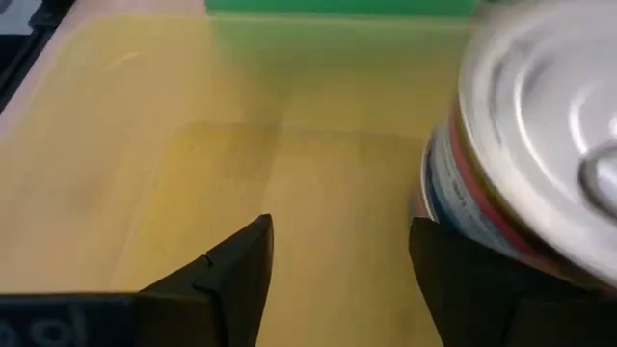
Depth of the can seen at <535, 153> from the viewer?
Depth: 6.8 cm.
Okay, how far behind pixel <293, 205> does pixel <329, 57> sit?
Roughly 3.4 cm.
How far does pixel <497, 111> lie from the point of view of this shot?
Roughly 7.5 cm from the viewpoint.
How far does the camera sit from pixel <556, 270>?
Maybe 7.0 cm.
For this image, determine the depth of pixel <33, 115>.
It's roughly 19.3 cm from the lens.
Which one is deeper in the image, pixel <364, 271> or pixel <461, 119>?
The farther one is pixel <364, 271>.
